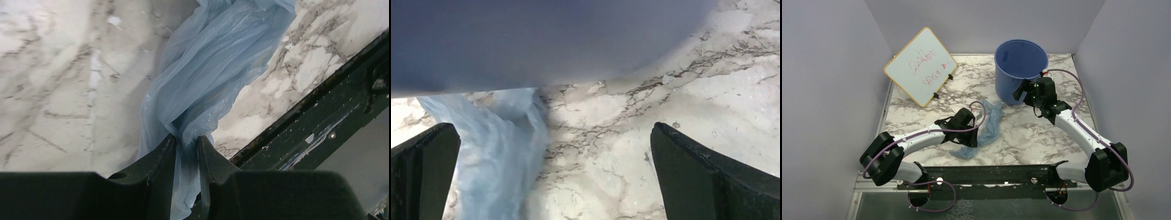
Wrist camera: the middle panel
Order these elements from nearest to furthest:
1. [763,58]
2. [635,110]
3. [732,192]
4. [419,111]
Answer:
[732,192] → [763,58] → [635,110] → [419,111]

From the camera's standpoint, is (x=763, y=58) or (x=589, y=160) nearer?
(x=763, y=58)

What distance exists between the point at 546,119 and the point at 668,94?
11.3 centimetres

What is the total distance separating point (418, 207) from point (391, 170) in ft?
0.07

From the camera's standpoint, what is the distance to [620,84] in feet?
0.95

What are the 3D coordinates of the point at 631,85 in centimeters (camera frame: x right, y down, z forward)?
(3.8, -2.1, 28.6)

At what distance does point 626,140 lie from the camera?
289 mm

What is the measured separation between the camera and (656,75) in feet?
0.91

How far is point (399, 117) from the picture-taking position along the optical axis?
0.39m

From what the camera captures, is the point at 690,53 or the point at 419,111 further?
the point at 419,111

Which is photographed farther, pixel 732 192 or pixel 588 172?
pixel 588 172

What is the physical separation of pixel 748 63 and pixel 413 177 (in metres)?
0.24

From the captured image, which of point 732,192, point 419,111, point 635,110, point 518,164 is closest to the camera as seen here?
point 732,192

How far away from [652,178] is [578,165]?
6.6cm

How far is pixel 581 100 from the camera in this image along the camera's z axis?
302 mm

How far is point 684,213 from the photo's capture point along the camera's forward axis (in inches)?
4.51

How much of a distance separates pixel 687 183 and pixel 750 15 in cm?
19.1

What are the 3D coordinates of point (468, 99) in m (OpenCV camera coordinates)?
(-0.122, -0.012, 0.346)

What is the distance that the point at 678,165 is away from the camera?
0.385ft

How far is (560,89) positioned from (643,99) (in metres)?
0.08

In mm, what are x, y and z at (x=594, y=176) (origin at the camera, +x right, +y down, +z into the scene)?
(7, 57, 301)

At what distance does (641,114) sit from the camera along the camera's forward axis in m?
0.28

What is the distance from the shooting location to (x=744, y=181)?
8.4cm
